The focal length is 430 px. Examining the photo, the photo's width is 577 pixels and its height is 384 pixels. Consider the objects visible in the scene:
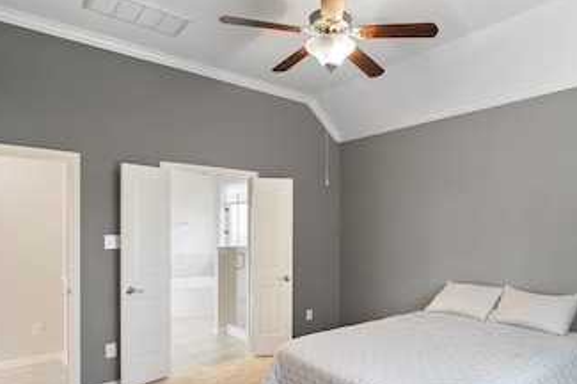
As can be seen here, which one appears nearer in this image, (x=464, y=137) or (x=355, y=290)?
(x=464, y=137)

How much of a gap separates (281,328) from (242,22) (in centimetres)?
336

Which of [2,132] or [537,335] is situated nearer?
[537,335]

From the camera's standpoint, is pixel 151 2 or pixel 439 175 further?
pixel 439 175

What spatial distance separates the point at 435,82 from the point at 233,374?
3449mm

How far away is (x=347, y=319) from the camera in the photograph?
5283 millimetres

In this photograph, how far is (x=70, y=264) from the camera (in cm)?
390

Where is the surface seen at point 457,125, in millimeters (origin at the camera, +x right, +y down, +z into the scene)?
(1730, -656, 4149)

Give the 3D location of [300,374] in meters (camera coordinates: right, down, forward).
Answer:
(0.10, 1.16, 2.64)

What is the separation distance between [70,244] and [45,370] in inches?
60.0

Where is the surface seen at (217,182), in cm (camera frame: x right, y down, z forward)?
(-112, -12, 778)

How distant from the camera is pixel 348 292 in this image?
5293 mm

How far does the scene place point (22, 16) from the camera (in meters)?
3.81

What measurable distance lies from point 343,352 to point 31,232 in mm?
3708

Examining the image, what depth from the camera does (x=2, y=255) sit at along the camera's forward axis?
475 centimetres

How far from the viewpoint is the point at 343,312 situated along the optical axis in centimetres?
535

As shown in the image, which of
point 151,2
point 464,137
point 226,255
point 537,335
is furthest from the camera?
point 226,255

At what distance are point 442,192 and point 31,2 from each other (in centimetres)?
373

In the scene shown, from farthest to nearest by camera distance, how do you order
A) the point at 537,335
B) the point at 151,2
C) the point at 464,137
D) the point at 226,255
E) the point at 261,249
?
the point at 226,255, the point at 261,249, the point at 464,137, the point at 151,2, the point at 537,335

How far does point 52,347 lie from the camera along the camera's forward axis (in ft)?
16.0

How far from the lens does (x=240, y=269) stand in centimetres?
618

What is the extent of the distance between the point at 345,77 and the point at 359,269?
7.39ft

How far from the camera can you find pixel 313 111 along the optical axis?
17.7 ft
